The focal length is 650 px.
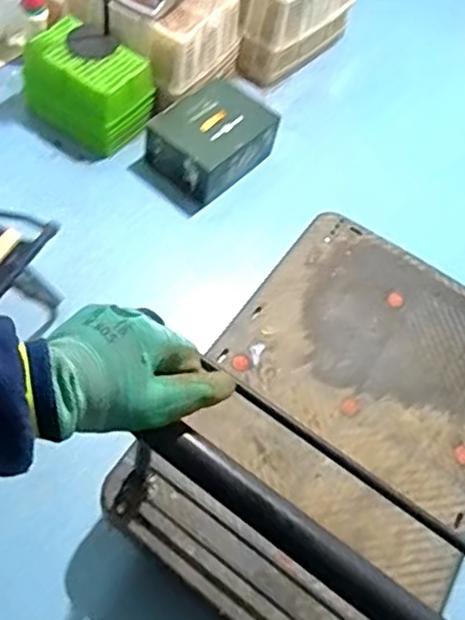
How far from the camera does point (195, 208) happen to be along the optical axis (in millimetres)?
1664

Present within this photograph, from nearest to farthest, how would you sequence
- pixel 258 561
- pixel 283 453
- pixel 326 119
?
pixel 258 561 < pixel 283 453 < pixel 326 119

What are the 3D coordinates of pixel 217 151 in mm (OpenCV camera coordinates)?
(-37, -402, 1611)

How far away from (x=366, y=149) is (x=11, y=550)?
1.466 m

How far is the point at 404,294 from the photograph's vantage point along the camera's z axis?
1.428 meters

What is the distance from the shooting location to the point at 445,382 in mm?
1344

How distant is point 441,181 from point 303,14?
67.2 cm

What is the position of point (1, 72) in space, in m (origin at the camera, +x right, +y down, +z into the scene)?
(-0.668, -0.682, 1.771)

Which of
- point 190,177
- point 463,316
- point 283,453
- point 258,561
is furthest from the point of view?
point 190,177

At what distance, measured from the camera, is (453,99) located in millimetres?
2210

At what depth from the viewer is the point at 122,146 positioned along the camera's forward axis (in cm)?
171.5

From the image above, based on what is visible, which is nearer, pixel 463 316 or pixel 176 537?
pixel 176 537

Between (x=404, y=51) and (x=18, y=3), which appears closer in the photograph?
(x=18, y=3)

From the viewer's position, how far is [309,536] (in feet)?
1.366

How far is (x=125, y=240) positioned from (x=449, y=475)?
88.1 centimetres

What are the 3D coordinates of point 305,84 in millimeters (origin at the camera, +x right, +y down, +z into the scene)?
(232, -714, 1993)

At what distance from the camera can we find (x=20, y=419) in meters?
0.381

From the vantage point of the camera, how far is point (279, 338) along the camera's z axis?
133.2cm

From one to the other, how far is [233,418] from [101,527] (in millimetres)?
322

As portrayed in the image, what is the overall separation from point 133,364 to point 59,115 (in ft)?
4.603

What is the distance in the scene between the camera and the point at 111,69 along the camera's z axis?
5.284 feet

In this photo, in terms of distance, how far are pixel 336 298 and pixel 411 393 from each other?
239mm
